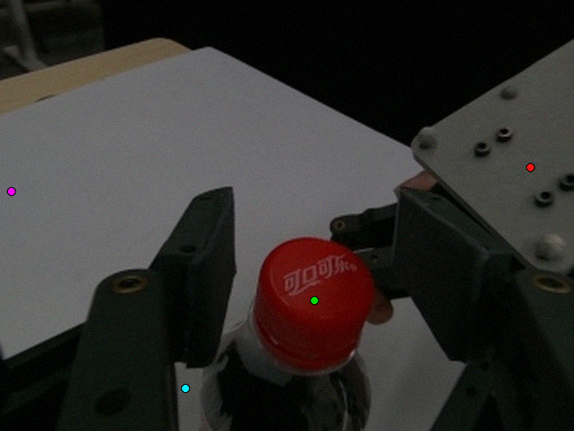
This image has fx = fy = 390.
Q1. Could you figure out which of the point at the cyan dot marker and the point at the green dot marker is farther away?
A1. point at the cyan dot marker

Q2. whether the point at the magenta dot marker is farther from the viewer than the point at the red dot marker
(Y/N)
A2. Y.

